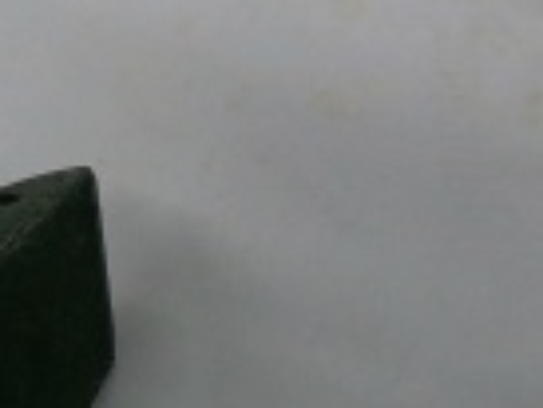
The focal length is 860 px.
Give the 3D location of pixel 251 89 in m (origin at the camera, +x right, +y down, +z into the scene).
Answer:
(-0.002, -0.016, 0.124)

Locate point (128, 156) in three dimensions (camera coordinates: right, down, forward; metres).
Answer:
(-0.019, -0.007, 0.121)

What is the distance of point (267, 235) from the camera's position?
11.4 centimetres

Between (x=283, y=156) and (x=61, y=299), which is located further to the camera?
(x=283, y=156)

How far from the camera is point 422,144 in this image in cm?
11.8

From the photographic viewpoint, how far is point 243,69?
125mm

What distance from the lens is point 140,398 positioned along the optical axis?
4.23 inches

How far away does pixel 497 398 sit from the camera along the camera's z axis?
0.338ft

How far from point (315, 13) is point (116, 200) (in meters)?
0.040

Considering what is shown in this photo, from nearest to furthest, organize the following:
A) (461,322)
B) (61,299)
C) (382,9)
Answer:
(61,299) → (461,322) → (382,9)

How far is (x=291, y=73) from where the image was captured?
0.408 ft

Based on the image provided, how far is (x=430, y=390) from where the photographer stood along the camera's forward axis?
0.104 meters

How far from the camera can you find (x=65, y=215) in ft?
0.270

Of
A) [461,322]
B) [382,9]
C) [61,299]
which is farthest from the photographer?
[382,9]

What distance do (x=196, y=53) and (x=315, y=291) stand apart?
0.132 ft

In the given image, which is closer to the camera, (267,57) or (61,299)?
(61,299)

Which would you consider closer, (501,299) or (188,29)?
(501,299)

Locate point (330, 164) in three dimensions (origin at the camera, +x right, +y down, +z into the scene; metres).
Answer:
(0.008, -0.005, 0.118)

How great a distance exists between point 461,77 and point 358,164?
0.067 ft

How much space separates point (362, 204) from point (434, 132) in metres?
0.015

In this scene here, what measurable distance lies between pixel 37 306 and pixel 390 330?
47mm

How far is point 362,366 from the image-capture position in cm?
10.6

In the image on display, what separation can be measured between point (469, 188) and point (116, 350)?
0.050 meters
